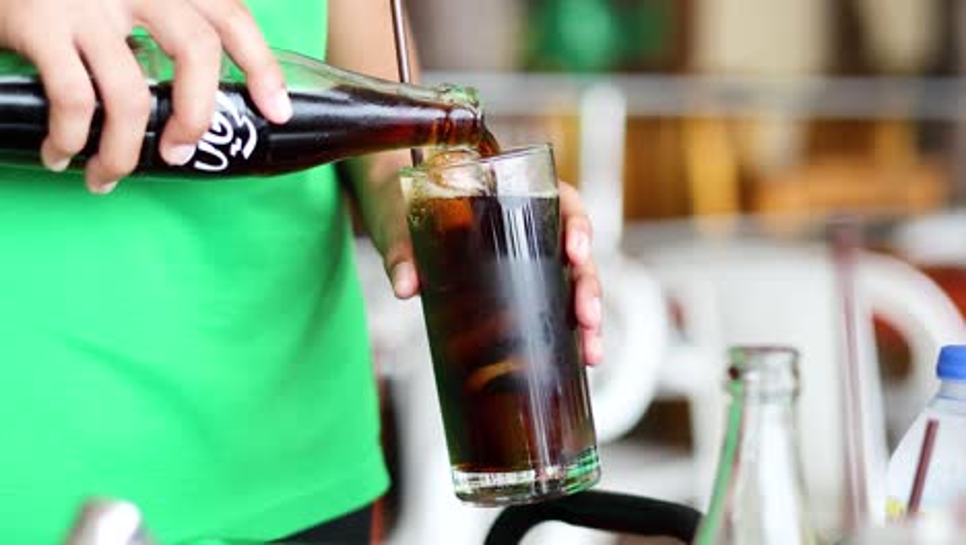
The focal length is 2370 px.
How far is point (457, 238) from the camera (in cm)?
114.2
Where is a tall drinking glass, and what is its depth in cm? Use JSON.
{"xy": [502, 327], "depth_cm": 113.5}
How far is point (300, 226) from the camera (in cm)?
134.2
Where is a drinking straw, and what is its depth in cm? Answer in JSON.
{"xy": [851, 376], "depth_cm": 84.0}
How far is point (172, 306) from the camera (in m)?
1.287
